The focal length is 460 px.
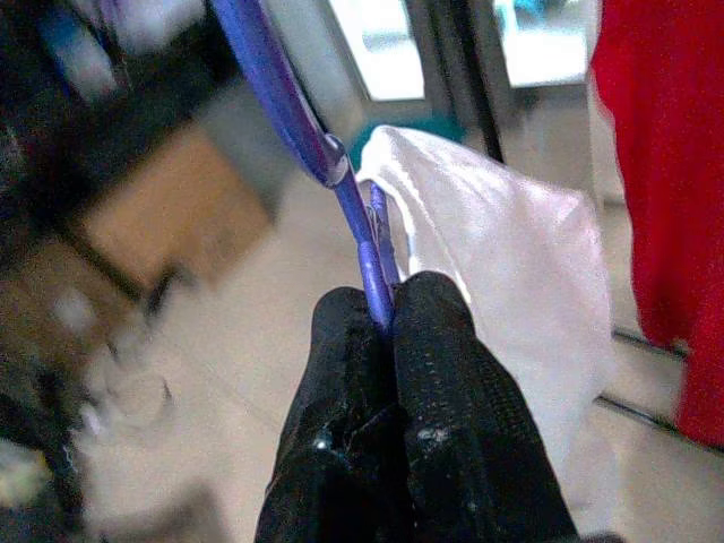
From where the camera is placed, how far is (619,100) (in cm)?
49.9

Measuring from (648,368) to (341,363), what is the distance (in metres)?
0.976

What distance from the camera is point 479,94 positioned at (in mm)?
601

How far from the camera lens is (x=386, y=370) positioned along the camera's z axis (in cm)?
7.0

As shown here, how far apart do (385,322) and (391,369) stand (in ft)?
0.035

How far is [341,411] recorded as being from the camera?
6.1 centimetres

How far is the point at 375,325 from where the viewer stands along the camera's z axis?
0.078 meters

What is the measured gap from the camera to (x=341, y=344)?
0.233ft

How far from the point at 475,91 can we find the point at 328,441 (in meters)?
0.612

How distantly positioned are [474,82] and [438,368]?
1.959 ft

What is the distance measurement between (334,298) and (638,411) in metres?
0.928

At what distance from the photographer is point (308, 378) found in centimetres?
7.0

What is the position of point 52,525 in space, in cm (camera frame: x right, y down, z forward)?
(-58.4, 48.2, 84.8)

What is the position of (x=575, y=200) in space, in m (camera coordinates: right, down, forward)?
(0.143, -0.045, 0.313)

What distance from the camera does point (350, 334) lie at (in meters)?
0.074

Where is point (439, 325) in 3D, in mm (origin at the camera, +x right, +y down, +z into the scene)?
(11, 9, 69)

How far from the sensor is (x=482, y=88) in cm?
59.7
